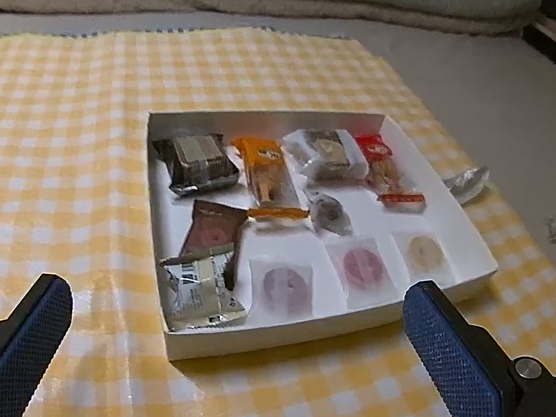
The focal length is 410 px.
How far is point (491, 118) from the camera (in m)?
0.738
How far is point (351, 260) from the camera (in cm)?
41.3
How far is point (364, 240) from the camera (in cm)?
43.6
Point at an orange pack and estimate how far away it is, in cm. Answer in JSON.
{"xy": [268, 178], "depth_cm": 47.3}
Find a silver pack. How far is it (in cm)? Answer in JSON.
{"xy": [200, 289], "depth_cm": 37.5}
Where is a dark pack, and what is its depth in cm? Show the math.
Position in the image: (197, 160)
Endpoints: (167, 170), (227, 154)
Size in the image = √((227 - 167)² + (170 - 154)²) = 62 px
True size ≈ 7.5 cm
Distance from the camera = focal length × true size / size in the image = 410 × 7.5 / 62 = 49.6 cm
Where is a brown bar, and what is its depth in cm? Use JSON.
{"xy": [211, 235], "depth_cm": 42.6}
